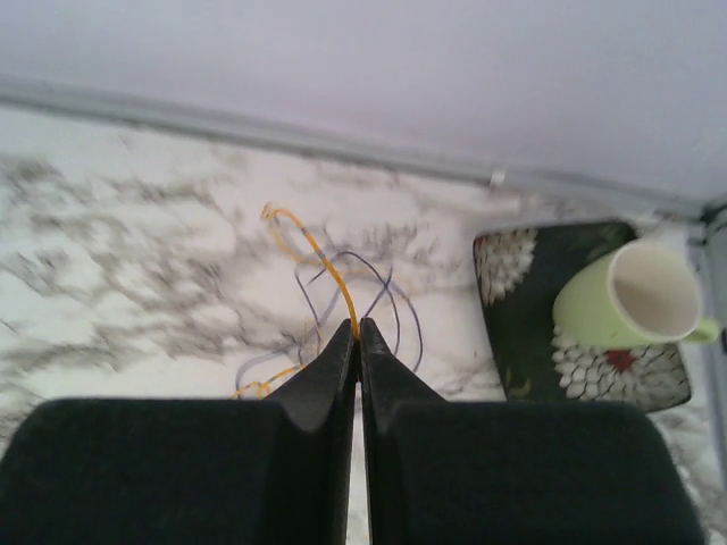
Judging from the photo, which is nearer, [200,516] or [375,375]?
[200,516]

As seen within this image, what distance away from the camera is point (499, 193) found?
494 mm

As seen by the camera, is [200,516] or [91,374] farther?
[91,374]

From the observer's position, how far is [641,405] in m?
0.419

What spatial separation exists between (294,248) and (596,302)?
0.900 feet

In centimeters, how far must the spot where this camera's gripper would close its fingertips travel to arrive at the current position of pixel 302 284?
28.6

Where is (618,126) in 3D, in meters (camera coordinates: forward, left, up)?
(0.447, -0.255, 0.150)

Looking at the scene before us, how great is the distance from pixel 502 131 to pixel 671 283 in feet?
0.719

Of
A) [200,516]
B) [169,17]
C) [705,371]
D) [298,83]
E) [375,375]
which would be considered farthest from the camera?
[705,371]

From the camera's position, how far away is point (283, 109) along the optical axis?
1.543 feet

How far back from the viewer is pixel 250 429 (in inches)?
1.26

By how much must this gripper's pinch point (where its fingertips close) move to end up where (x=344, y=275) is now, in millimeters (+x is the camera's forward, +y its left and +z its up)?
(289, 15, 18)

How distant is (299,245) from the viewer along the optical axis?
1.445 feet

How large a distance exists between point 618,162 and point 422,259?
0.260 metres

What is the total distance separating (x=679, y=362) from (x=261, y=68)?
1.625ft

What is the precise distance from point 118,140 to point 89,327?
0.190 metres

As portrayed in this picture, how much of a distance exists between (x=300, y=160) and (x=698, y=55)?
0.361m

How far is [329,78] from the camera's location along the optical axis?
0.423 m

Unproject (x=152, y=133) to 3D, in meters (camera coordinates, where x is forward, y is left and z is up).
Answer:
(0.453, 0.218, 0.145)

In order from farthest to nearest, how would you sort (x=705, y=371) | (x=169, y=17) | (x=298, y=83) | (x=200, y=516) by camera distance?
(x=705, y=371) → (x=298, y=83) → (x=169, y=17) → (x=200, y=516)

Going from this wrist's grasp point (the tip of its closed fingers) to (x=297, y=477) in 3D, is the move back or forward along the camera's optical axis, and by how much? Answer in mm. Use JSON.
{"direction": "back", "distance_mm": 106}

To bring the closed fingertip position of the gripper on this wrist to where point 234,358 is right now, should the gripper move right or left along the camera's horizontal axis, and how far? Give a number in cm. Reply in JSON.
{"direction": "left", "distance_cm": 11.2}

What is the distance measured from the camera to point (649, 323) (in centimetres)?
37.4

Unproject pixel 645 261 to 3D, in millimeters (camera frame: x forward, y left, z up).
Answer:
(370, -234, 11)

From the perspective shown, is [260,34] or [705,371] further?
[705,371]

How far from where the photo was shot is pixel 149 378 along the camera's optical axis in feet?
1.265

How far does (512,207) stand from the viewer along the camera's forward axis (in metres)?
0.490
